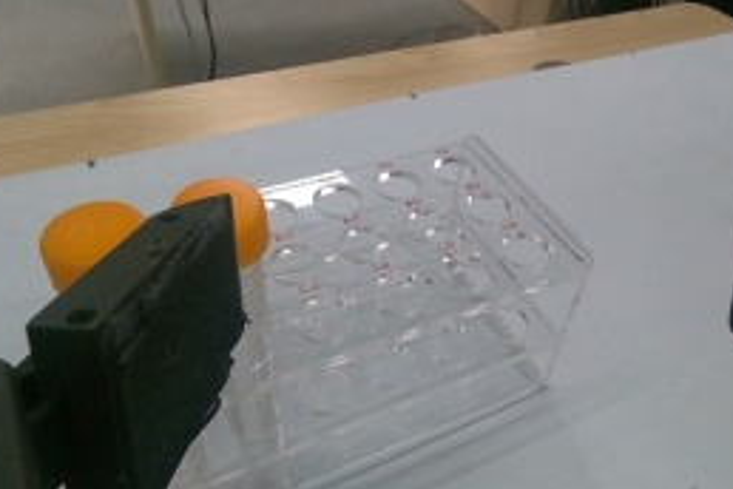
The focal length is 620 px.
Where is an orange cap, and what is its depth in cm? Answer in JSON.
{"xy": [89, 228], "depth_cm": 12.7}
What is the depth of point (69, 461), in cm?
6.7
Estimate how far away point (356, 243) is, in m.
0.205
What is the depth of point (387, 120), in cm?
39.1
